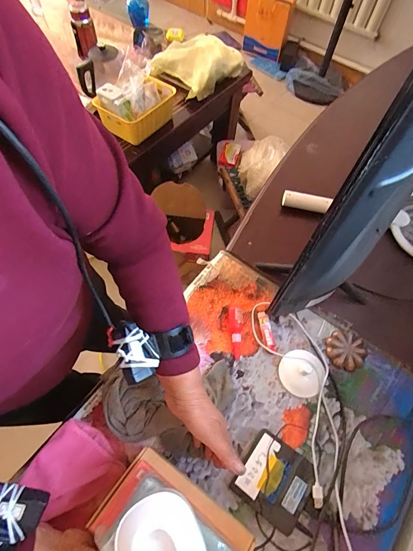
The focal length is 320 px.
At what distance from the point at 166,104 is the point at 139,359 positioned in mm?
1073

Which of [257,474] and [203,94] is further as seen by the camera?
[203,94]

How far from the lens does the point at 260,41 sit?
2.395 metres

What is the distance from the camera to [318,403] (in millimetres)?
553

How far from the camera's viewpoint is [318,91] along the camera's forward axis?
2161mm

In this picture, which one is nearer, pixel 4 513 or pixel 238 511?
pixel 4 513

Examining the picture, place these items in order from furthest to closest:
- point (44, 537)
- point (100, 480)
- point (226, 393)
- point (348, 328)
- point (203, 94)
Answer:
point (203, 94), point (348, 328), point (226, 393), point (100, 480), point (44, 537)

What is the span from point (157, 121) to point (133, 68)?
18.7cm

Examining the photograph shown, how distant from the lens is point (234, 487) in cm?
47.9

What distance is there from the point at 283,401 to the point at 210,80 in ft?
4.095

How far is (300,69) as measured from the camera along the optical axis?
222.1 centimetres

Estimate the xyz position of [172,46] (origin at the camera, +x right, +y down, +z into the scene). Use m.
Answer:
(-0.154, -1.035, 1.442)

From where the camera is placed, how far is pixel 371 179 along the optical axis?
28.2 centimetres

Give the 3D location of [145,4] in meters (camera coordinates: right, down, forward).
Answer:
(-0.271, -1.211, 1.420)

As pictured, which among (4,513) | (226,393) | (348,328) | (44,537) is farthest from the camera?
(348,328)

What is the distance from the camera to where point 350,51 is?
85.40 inches

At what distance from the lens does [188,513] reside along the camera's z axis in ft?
1.007

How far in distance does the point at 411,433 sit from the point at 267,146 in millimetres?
1029

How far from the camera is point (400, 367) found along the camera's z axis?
58.7 cm

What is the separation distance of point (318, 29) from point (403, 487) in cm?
266.1

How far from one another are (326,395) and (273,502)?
0.630ft

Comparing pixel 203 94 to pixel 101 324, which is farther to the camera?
pixel 203 94

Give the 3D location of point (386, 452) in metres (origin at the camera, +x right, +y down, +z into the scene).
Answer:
(0.292, 0.288, 0.518)
